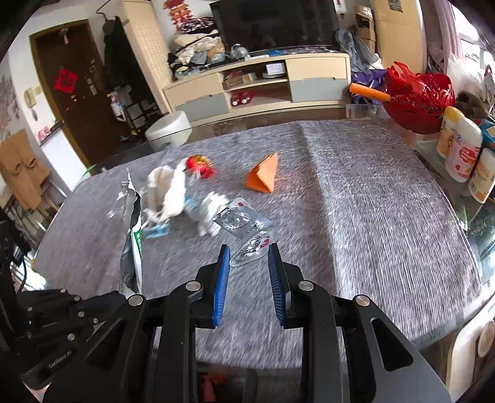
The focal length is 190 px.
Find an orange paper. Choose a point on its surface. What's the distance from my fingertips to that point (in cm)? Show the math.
Where the fingertips would meet: at (248, 256), depth ≈ 12.9 cm
Orange paper: at (260, 179), depth ≈ 24.0 cm
Ahead = object depth − fingertip depth = 24.0 − 12.9 = 11.1 cm
Right of the fingertips ≈ 1.6 cm
Down from the fingertips ≈ -6.7 cm
Straight-line distance = √(ahead² + right² + down²) = √(11.1² + 1.6² + (-6.7)²) = 13.1 cm
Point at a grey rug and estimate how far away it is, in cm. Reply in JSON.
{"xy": [365, 221], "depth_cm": 18.4}
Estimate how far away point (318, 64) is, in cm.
102.6
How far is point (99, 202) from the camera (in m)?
0.364
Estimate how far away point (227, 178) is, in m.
0.293
